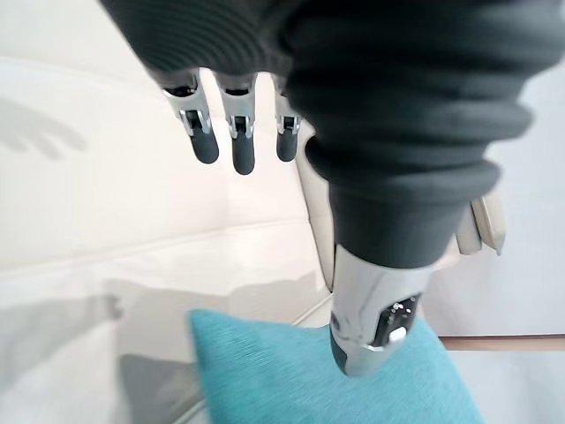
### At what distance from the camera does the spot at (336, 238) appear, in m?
approx. 0.079 m

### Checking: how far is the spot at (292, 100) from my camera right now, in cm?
approx. 6.4 cm

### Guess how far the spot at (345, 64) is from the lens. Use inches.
approx. 2.1 in

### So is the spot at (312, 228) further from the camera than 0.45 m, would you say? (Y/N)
Y

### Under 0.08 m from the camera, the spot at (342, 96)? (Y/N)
Y

